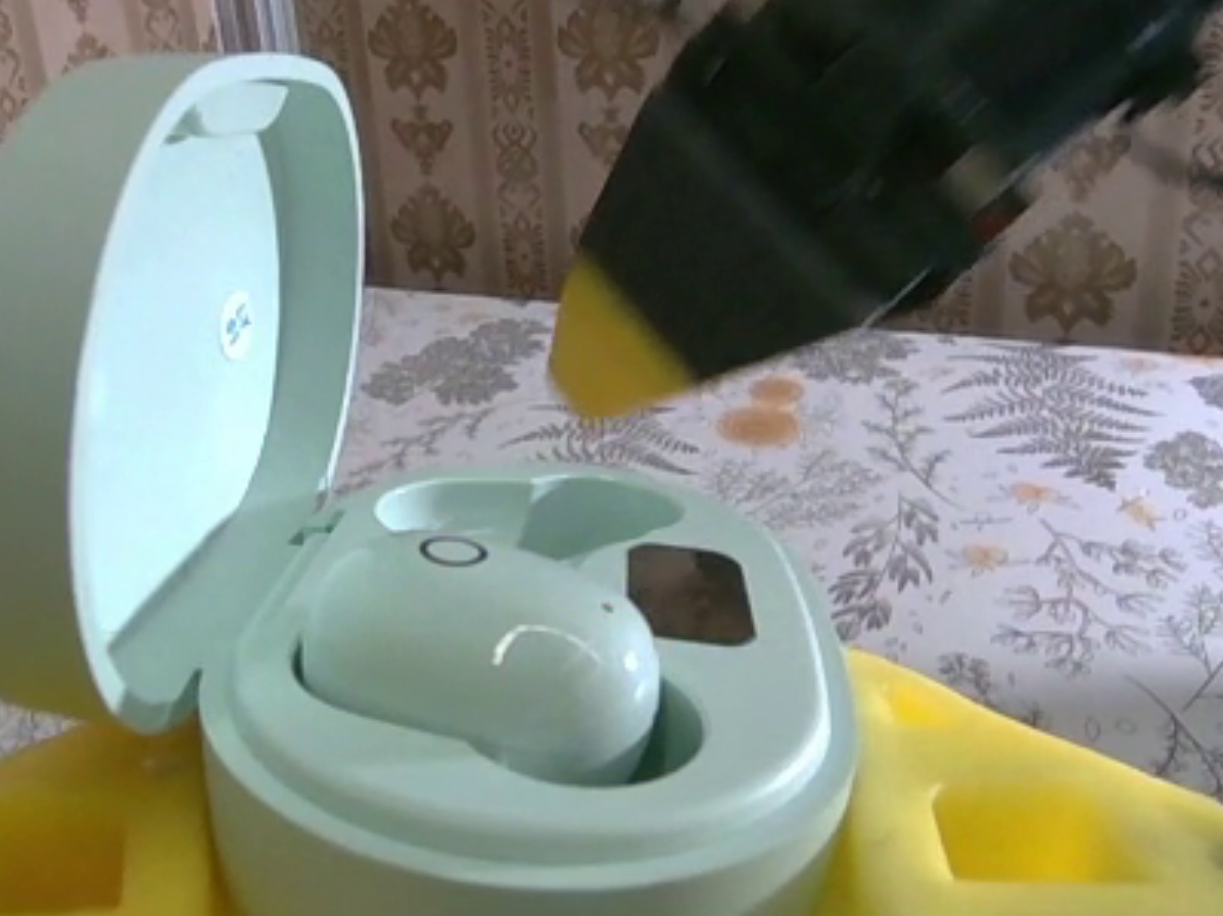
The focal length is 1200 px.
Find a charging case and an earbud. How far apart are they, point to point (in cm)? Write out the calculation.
Charging case: at (537, 816), depth ~ 5.7 cm
Earbud: at (491, 669), depth ~ 6.4 cm
Offset in the image plane ~ 0.5 cm
Depth offset = 6.4 - 5.7 = 0.7 cm
Distance = sqrt(offset in the image plane**2 + depth offset**2) = sqrt(0.5**2 + 0.7**2) = 0.9 cm
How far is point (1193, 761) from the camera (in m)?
0.37
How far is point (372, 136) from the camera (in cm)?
85.9
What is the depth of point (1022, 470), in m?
0.54
